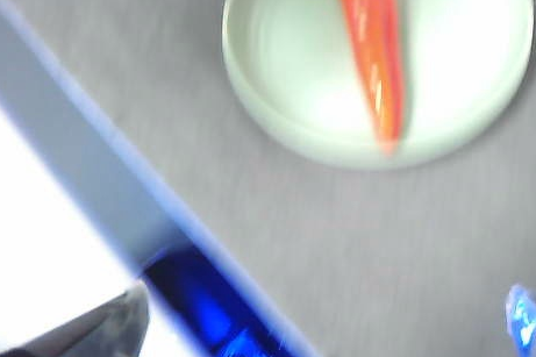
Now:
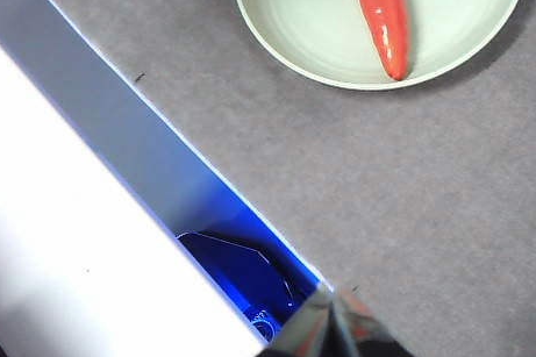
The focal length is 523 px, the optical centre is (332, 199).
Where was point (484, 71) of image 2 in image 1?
[479, 146]
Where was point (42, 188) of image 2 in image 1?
[4, 239]
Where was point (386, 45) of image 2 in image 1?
[379, 113]
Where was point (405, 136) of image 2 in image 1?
[393, 209]
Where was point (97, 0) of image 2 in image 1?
[78, 38]
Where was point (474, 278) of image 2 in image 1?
out of view
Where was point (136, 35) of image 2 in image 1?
[118, 79]
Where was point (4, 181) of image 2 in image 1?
out of view
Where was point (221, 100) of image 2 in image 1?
[203, 155]
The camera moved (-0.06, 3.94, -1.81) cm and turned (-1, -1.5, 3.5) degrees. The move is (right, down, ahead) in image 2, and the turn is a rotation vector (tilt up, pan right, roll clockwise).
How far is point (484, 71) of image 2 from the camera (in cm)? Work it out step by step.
In image 1: (479, 146)
Lens distortion: small
With the camera's turn undone = (479, 146) rotated by (1, 1.5, -3.5) degrees = (490, 127)
Parallax in y = 127 - 71 = 56 px
Pixels from centre = 127 - 199 = -72 px
Depth = (focal length × move down - pixels from centre × move ahead) / parallax = (523 × 3.94 - (-72) × (-1.81)) / 56 = (2060.62 - 130.32) / 56 = 1930.3 / 56 = 34.5 cm
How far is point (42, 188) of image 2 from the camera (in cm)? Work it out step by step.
In image 1: (4, 239)
Lens distortion: small
With the camera's turn undone = (4, 239) rotated by (1, 1.5, -3.5) degrees = (26, 248)
Parallax in y = 248 - 188 = 60 px
Pixels from centre = 248 - 199 = 49 px
Depth = (focal length × move down - pixels from centre × move ahead) / parallax = (523 × 3.94 - 49 × (-1.81)) / 60 = (2060.62 - (-88.69)) / 60 = 2149.31 / 60 = 35.8 cm
